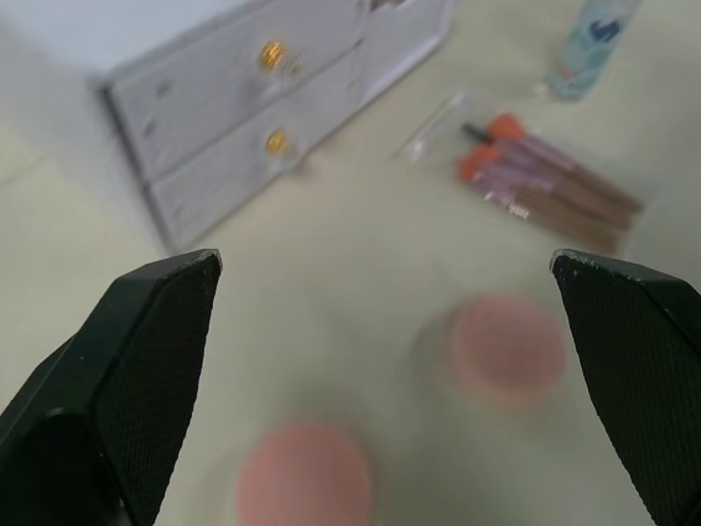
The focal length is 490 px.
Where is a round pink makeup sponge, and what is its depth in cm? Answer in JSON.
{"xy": [307, 477], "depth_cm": 19.0}
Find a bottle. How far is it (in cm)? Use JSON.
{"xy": [612, 3], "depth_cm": 30.4}
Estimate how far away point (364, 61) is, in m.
0.303
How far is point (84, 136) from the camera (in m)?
0.203
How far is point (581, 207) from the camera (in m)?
0.296
